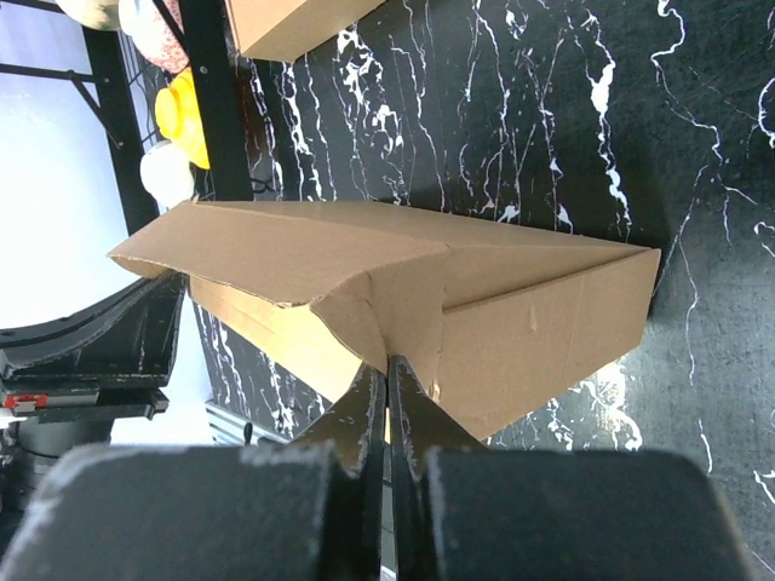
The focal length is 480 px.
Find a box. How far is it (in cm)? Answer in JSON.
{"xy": [504, 314], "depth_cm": 18.4}
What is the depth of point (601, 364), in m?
0.268
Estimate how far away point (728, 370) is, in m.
0.277
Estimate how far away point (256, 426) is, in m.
0.763
